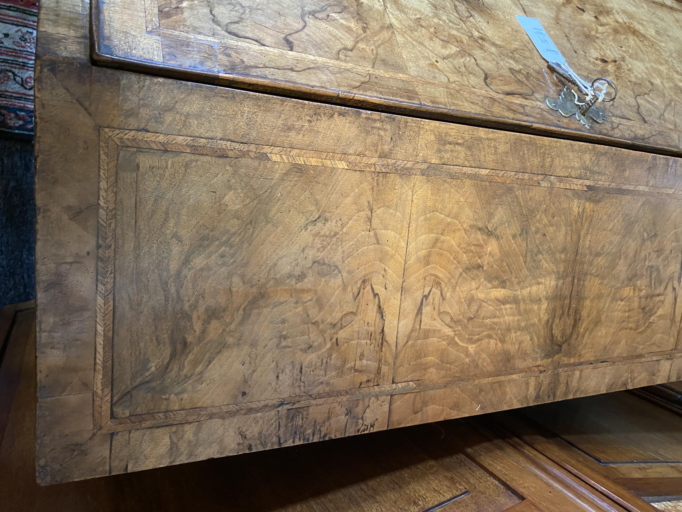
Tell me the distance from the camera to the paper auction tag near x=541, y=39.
The camera is 41.8 centimetres from the paper auction tag near x=541, y=39.

